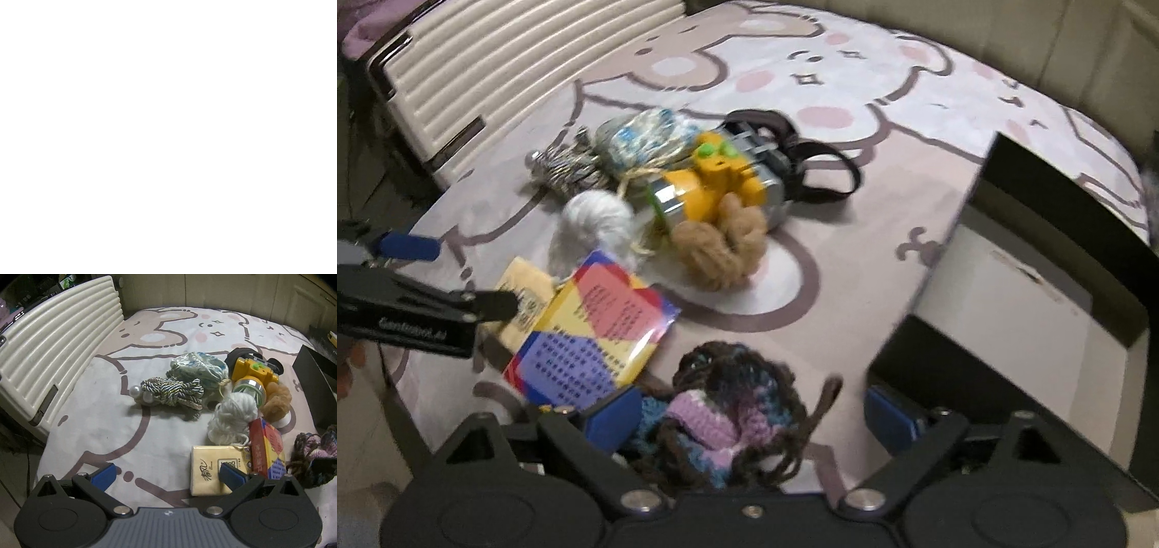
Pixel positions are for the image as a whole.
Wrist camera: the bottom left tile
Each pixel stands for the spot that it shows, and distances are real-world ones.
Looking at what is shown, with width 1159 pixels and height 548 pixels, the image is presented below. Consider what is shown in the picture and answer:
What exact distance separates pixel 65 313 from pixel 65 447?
0.987 ft

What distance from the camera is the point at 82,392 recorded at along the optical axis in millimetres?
263

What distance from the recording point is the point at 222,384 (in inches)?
7.68

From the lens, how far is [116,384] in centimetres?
26.1

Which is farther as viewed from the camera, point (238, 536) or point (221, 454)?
point (221, 454)

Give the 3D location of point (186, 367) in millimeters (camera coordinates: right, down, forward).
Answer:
(26, -85, 208)

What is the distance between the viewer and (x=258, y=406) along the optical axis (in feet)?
0.57

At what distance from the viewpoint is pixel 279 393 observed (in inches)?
6.66

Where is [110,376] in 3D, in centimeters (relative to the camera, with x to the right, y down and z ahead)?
(-11.0, -10.0, 27.6)

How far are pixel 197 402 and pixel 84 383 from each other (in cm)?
22.7

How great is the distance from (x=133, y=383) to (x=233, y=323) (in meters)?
0.40

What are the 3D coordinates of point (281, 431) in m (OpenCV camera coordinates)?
(0.172, 0.006, 0.194)

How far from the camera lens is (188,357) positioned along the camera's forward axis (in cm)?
23.0

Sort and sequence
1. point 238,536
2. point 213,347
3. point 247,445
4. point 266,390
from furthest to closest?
point 213,347, point 266,390, point 247,445, point 238,536

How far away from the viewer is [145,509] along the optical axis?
61 millimetres

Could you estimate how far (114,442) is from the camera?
20.3 centimetres

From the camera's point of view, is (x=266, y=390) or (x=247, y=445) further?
(x=266, y=390)

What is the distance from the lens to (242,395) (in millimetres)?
155

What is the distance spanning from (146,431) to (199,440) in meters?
0.07

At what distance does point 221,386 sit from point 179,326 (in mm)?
280

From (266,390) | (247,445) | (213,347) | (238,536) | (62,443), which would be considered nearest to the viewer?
(238,536)

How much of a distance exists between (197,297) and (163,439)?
1.847 feet

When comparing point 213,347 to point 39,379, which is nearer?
point 39,379
